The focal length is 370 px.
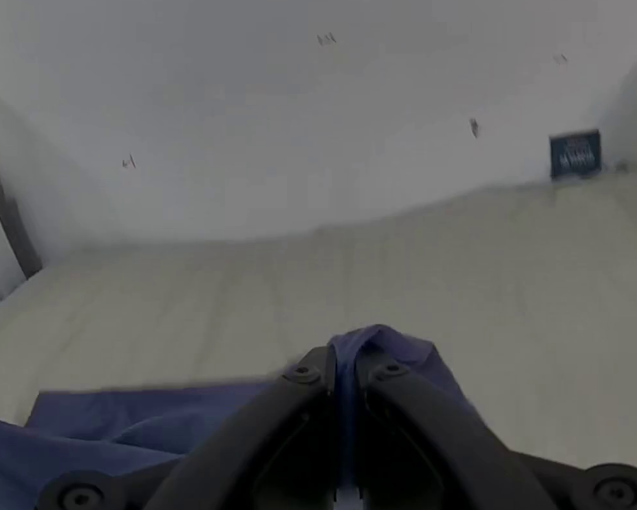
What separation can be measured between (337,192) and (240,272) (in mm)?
336

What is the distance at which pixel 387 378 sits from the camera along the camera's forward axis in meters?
0.089

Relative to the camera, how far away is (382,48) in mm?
769

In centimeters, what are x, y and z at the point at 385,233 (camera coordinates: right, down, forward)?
(14.9, -4.5, 81.0)

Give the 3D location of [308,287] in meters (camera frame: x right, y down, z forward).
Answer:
(-0.020, 0.060, 0.692)

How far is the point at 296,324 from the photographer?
0.596 metres

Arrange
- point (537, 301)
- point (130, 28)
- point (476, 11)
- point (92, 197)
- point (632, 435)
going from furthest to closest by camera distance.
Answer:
point (92, 197), point (130, 28), point (476, 11), point (537, 301), point (632, 435)

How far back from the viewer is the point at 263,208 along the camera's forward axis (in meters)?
0.996

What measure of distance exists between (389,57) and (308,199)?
0.422 metres

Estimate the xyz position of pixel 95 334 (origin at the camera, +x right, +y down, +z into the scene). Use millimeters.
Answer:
(-449, 177, 660)

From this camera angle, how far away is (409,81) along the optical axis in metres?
0.802

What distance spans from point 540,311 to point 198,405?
481mm

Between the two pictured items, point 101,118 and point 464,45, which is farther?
point 101,118

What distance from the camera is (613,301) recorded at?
42.0 cm

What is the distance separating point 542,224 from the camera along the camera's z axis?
0.662 meters

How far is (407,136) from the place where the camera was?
0.868 m

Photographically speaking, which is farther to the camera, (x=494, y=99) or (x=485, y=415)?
(x=494, y=99)

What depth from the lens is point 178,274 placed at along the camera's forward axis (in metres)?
0.851

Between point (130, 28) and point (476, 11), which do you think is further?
point (130, 28)

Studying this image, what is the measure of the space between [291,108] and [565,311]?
74.3cm

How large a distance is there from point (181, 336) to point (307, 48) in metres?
0.692

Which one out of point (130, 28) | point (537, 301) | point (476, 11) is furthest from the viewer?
point (130, 28)

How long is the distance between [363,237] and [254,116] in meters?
0.413
